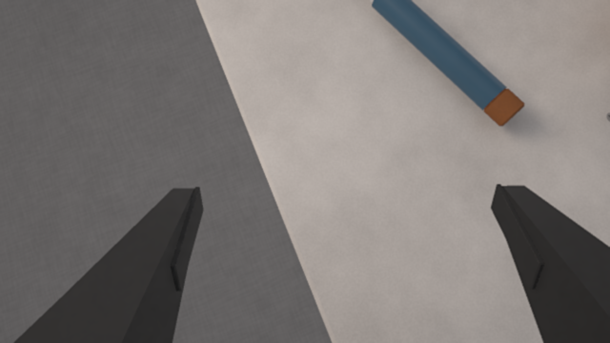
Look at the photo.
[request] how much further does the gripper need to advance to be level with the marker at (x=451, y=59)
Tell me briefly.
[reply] 112 mm along the approach axis.
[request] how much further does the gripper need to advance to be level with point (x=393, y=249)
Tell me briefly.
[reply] 58 mm along the approach axis.
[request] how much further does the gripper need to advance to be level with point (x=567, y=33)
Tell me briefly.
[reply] 134 mm along the approach axis.
